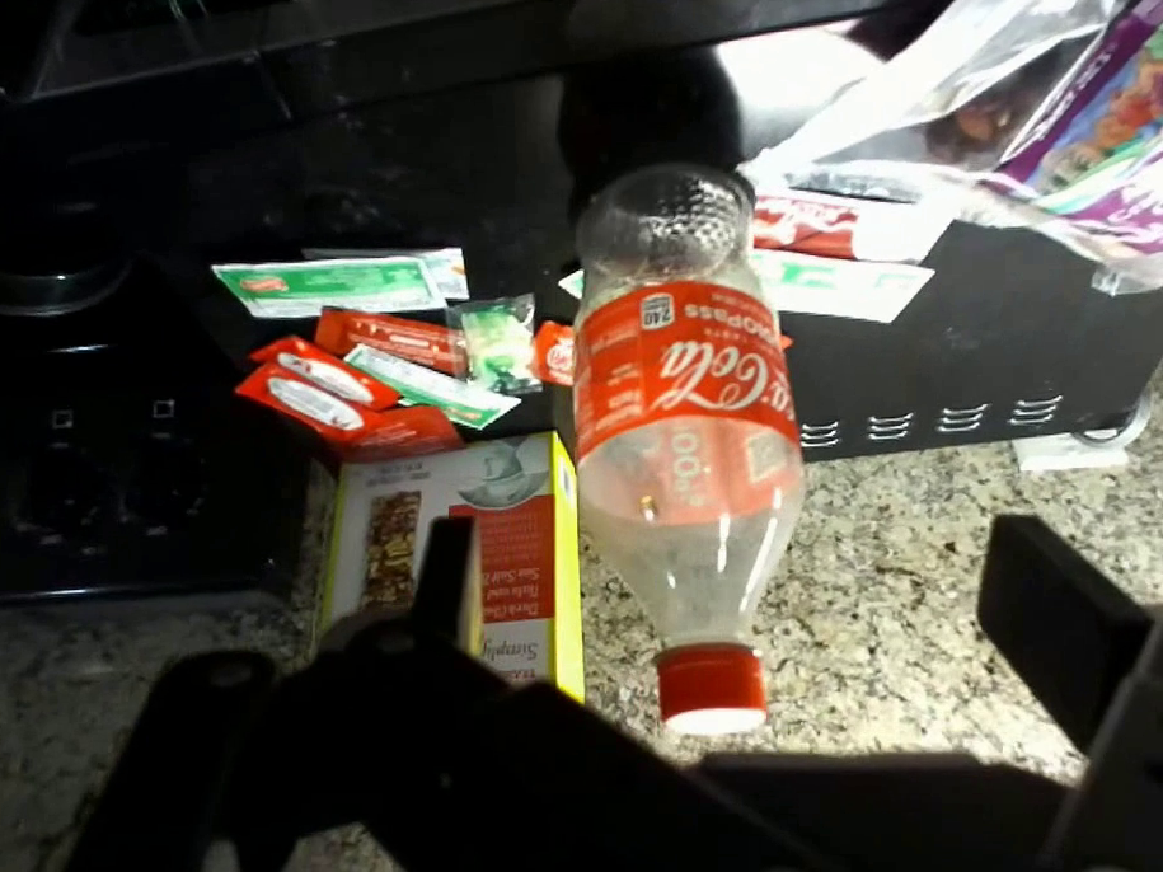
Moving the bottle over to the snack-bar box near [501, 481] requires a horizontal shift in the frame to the left.
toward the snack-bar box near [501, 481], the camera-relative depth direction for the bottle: farther
